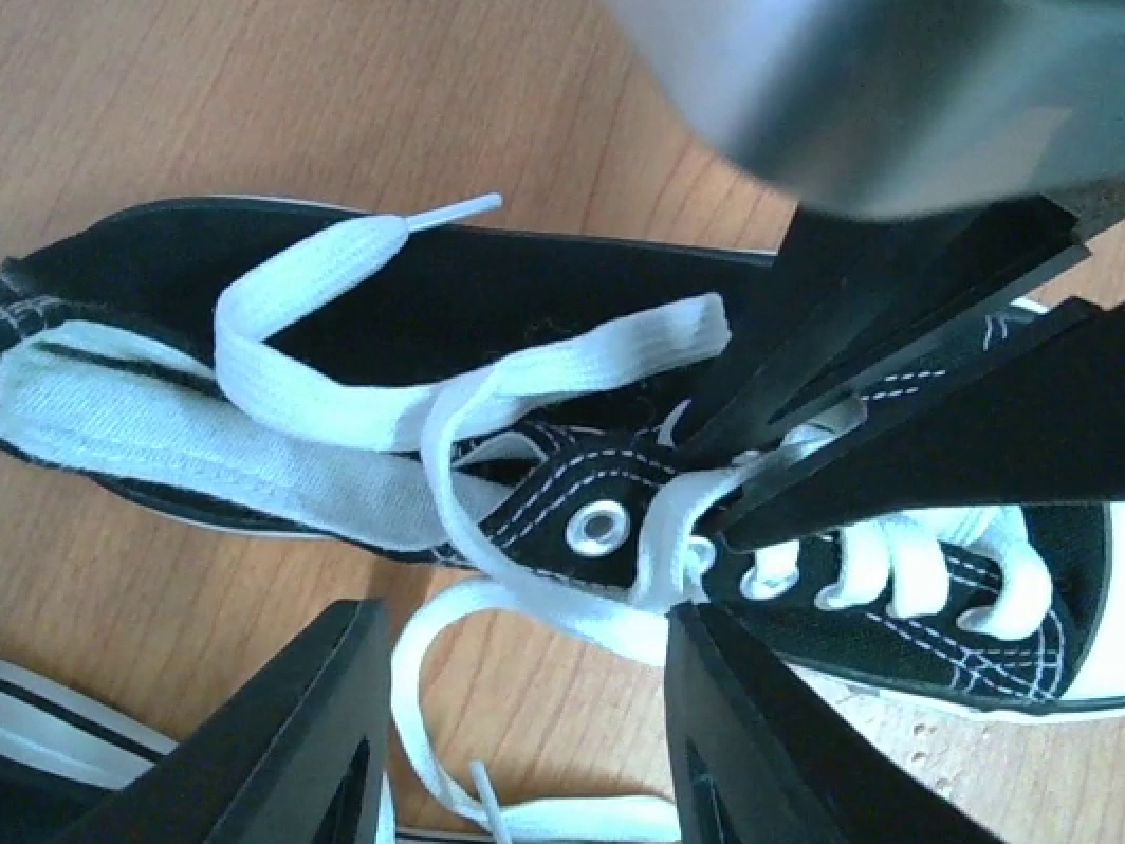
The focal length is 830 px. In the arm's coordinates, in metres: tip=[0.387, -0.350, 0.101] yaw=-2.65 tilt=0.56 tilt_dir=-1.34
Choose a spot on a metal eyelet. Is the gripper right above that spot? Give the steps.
Metal eyelet: at (599, 527)
Spot straight below the gripper: (506, 615)
Gap right in the picture ≈ 0.015 m
Gap up in the picture ≈ 0.011 m
Picture right, in the arm's axes = (cos(yaw), sin(yaw)) = (cos(-2.65), sin(-2.65)) = (-0.882, -0.472)
Picture up, in the arm's axes = (-sin(yaw), cos(yaw)) = (0.472, -0.882)
Move = gap right * picture right + gap up * picture up = 0.015 * (-0.882, -0.472) + 0.011 * (0.472, -0.882) = (-0.008, -0.017) m
Target = tip + move = (0.387, -0.350) + (-0.008, -0.017) = (0.379, -0.367) m
Distance to move = sqrt((-0.008)^2 + (-0.017)^2) = 0.019 m
Lined up (within 0.02 m)? 0.019 < 0.02, so yes
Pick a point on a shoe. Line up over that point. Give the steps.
Shoe: at (426, 390)
Spot straight below the gripper: (506, 615)
Gap right in the picture ≈ -0.011 m
Gap up in the picture ≈ 0.032 m
Picture right, in the arm's axes = (cos(yaw), sin(yaw)) = (cos(-2.65), sin(-2.65)) = (-0.882, -0.472)
Picture up, in the arm's axes = (-sin(yaw), cos(yaw)) = (0.472, -0.882)
Move = gap right * picture right + gap up * picture up = -0.011 * (-0.882, -0.472) + 0.032 * (0.472, -0.882) = (0.025, -0.023) m
Target = tip + move = (0.387, -0.350) + (0.025, -0.023) = (0.412, -0.373) m
Distance to move = sqrt(0.025^2 + (-0.023)^2) = 0.034 m
Lined up already (within 0.02 m)? 0.034 >= 0.02, so no
